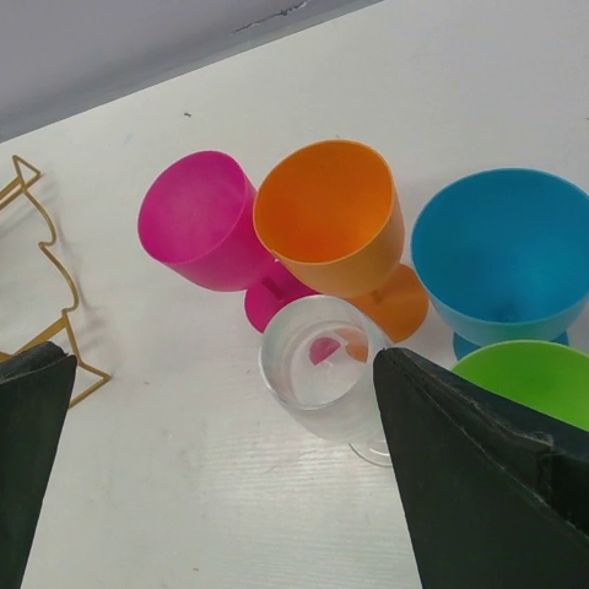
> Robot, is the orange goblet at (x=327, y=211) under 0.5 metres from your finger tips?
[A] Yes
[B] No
A
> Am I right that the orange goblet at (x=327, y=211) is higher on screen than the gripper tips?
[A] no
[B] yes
B
